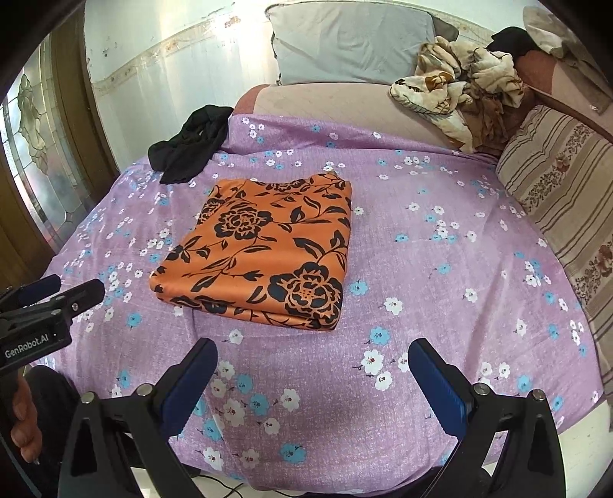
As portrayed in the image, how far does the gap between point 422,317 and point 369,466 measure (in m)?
0.17

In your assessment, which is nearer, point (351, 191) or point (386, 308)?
point (386, 308)

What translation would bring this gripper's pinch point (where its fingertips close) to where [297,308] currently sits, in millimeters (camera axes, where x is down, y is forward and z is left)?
(1, 93, 14)

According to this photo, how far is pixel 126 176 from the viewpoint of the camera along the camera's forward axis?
0.65 metres

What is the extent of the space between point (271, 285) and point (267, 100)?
63.6 centimetres

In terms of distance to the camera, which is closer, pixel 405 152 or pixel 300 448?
pixel 300 448

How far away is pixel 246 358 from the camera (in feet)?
0.73

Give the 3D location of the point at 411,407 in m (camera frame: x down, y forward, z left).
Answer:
(0.129, 0.177, -0.094)

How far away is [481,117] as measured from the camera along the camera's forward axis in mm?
454

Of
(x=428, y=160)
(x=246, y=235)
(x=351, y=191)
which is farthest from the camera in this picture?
(x=428, y=160)

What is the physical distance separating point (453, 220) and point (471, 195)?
0.449 feet

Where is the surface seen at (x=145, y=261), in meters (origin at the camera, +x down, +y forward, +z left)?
(-0.015, 0.342, 0.293)

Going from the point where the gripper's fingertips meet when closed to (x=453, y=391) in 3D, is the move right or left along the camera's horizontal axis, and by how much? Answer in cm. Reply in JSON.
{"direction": "right", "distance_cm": 4.9}

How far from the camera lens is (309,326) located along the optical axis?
0.24 metres

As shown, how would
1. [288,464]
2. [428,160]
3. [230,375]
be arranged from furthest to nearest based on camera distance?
[428,160] → [230,375] → [288,464]

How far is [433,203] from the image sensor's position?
400mm

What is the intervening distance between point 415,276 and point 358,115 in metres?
0.51

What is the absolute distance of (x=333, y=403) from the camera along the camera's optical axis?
0.19 metres

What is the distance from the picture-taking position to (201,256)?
278 mm

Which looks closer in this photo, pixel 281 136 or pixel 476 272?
pixel 476 272

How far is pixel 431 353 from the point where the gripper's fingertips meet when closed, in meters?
0.07

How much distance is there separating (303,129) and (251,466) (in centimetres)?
69.9

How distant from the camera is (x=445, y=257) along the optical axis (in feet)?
1.01

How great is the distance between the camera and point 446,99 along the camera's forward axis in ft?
1.55

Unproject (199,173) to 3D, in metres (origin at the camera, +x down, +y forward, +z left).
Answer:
(-0.268, 0.565, 0.308)

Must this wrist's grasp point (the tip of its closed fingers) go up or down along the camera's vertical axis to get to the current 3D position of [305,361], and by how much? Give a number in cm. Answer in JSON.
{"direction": "down", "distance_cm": 5.4}

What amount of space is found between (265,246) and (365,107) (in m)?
0.55
